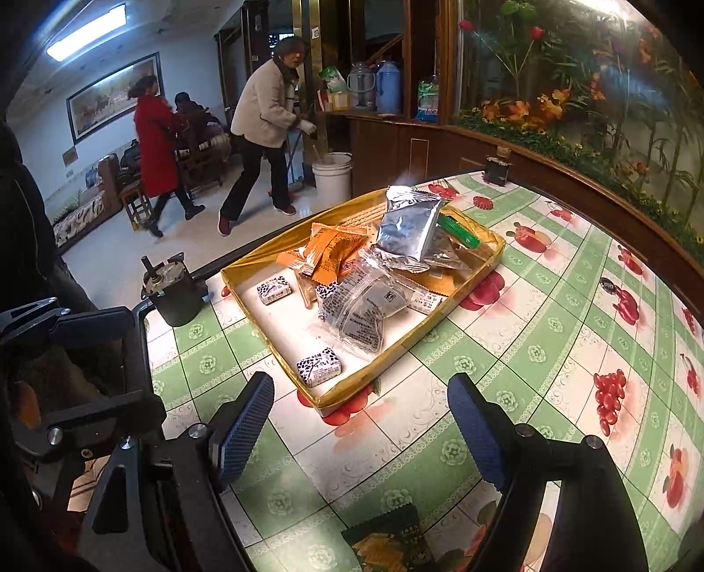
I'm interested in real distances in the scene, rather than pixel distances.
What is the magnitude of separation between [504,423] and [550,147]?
4.421ft

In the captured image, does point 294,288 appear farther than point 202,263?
No

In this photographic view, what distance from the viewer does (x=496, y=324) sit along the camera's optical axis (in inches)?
10.16

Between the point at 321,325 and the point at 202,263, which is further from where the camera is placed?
the point at 202,263

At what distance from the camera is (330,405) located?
18.8cm

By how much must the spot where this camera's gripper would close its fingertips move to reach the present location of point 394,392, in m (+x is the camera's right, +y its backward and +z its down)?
(0.028, -0.085, 0.037)

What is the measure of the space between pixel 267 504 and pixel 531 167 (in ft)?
4.550

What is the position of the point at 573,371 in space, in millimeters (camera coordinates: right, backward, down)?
(221, -209, 70)

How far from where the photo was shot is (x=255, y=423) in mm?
90

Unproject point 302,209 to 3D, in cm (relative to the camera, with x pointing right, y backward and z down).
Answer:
(-43.6, -198.7, -72.6)

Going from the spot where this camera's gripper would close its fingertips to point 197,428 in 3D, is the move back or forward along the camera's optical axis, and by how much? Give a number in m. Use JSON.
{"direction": "back", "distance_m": 0.058}

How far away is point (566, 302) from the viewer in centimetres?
27.4

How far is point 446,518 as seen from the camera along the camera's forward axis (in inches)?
5.47

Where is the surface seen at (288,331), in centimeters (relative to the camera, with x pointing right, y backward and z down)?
(-6.9, -25.8, 2.7)

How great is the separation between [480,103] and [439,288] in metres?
1.351

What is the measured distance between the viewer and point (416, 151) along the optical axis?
1.316 m

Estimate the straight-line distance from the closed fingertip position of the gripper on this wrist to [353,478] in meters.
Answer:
0.096

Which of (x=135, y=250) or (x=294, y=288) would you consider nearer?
(x=294, y=288)

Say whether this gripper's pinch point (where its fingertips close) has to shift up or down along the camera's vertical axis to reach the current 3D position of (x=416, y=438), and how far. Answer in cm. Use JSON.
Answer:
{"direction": "down", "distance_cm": 6.6}

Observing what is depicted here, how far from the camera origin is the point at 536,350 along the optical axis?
9.12 inches

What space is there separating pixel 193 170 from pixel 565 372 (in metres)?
3.423

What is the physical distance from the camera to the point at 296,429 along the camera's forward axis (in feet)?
0.633

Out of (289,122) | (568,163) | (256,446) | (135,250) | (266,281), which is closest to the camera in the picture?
(256,446)

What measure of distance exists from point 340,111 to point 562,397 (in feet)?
6.380

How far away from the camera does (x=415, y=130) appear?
1.231 m

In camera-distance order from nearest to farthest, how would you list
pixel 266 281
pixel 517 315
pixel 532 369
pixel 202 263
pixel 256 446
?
pixel 256 446, pixel 532 369, pixel 517 315, pixel 266 281, pixel 202 263

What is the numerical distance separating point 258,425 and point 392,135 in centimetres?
155.6
